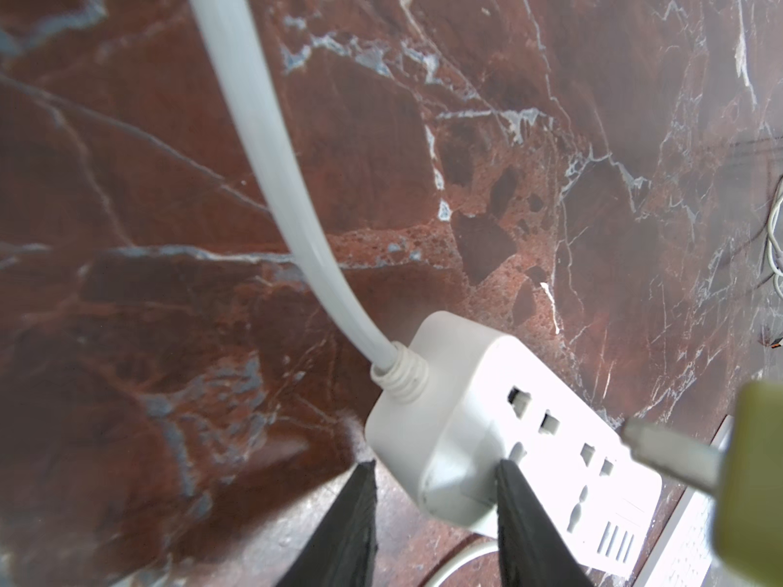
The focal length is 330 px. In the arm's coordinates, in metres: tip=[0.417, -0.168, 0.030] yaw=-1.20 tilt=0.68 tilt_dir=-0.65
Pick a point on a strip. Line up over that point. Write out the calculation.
Strip: pixel (501, 432)
Spot straight below the gripper: (434, 478)
Offset right in the picture ≈ 0.015 m
Offset up in the picture ≈ 0.014 m
Picture right, in the arm's axes = (cos(yaw), sin(yaw)) = (cos(-1.20), sin(-1.20)) = (0.362, -0.932)
Picture up, in the arm's axes = (-sin(yaw), cos(yaw)) = (0.932, 0.362)
Move = offset right × picture right + offset up × picture up = 0.015 × (0.362, -0.932) + 0.014 × (0.932, 0.362) = (0.018, -0.009) m
New position = tip + move = (0.417, -0.168) + (0.018, -0.009) = (0.435, -0.177) m
Length of the move = √(0.018² + (-0.009)²) = 0.02012 m
Lined up before moving (within 0.02 m)? 0.02012 ≥ 0.02, so no
